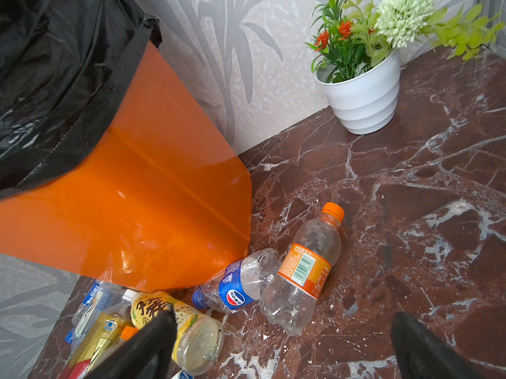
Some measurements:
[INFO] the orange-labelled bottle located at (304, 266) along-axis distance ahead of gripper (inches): 5.2
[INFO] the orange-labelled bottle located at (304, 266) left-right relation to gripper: right
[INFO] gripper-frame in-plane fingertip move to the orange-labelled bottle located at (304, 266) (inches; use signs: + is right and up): 1.2, -3.8
